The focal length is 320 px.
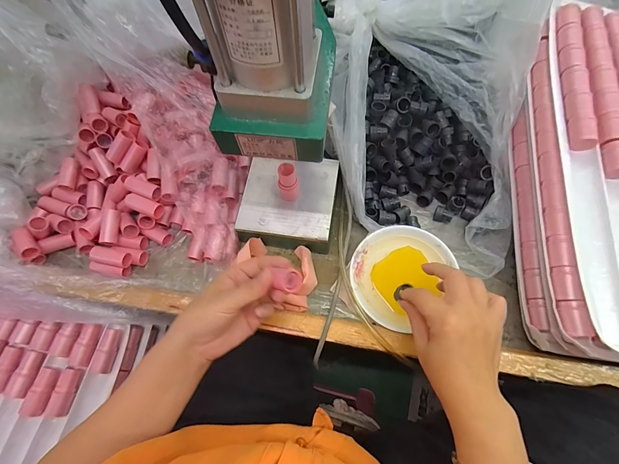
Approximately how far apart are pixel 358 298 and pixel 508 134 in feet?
0.978

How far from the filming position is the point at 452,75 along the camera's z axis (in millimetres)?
416

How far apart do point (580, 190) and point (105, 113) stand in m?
0.626

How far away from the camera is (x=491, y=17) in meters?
0.411

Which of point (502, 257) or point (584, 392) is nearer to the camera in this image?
point (584, 392)

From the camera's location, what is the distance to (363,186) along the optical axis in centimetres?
43.2

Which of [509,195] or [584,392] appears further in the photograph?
[509,195]

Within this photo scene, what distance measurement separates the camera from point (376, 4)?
48.9 centimetres

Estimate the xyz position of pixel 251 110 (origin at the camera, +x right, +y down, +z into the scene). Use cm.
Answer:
(-4.7, -9.7, 25.9)

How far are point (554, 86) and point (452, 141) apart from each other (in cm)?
12.5

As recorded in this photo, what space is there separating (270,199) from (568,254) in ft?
1.112

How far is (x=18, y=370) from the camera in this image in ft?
1.385

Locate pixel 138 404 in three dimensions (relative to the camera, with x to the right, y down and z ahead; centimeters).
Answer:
(-16.0, 16.1, 30.4)

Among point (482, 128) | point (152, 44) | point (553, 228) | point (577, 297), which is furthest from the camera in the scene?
point (152, 44)

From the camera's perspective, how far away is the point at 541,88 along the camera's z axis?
0.405m

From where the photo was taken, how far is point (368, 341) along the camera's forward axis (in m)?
0.384

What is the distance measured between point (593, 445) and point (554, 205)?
23.4cm

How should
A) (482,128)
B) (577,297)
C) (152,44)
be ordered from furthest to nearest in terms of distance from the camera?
(152,44) → (482,128) → (577,297)

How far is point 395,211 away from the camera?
17.84 inches

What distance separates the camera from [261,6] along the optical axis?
0.182 metres

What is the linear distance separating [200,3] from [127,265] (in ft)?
1.136

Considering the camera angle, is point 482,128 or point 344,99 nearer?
point 482,128

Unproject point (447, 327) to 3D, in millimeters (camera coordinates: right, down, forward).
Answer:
(122, 85, 288)
